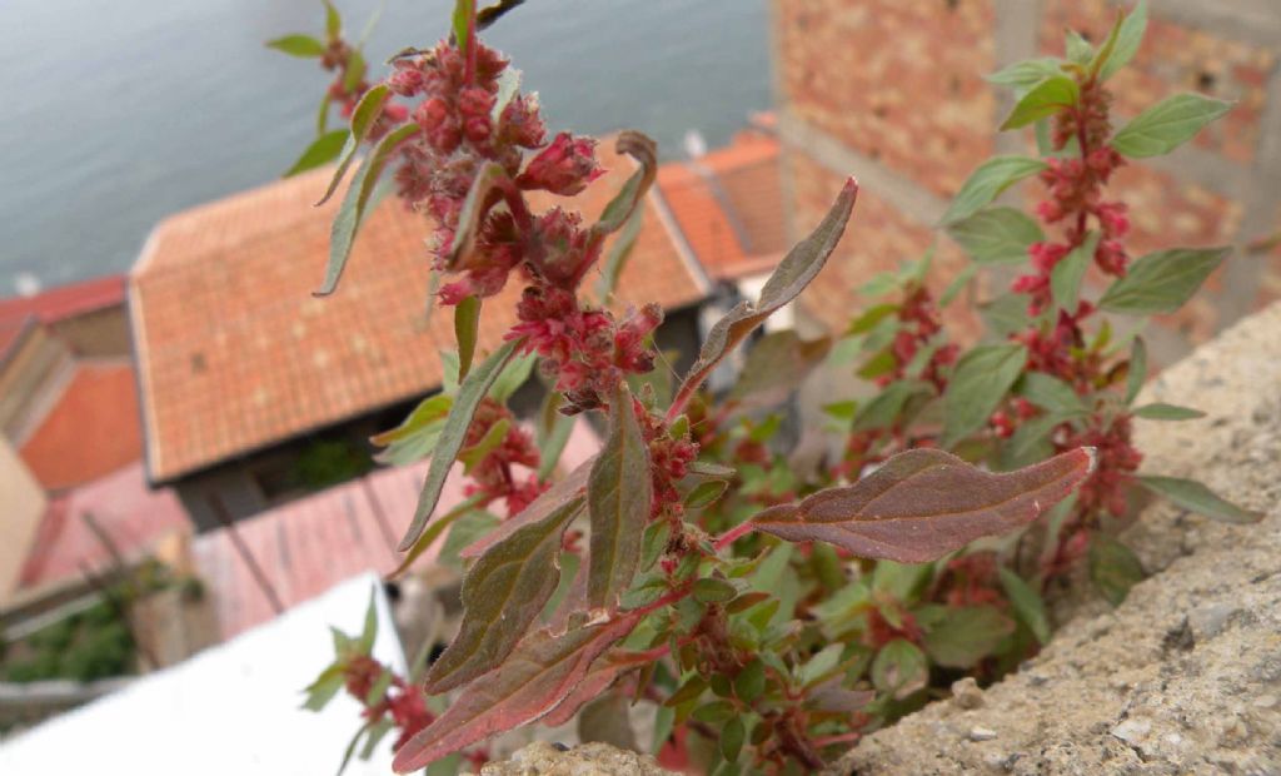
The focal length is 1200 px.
The real-world width of the red flower cluster at x=502, y=458 is close to 1.2cm.
The width across the reddish-purple leaf at x=926, y=505 works out to 1.4cm.
Seen from the camera, the reddish-purple leaf at x=926, y=505 lies at a depth of 15.4cm.
The actual length of the reddish-purple leaf at x=926, y=505 is close to 4.4cm.
The 3D distance between the narrow green leaf at x=771, y=294 and the reddish-purple leaf at x=926, y=505 comes to 3.4cm.
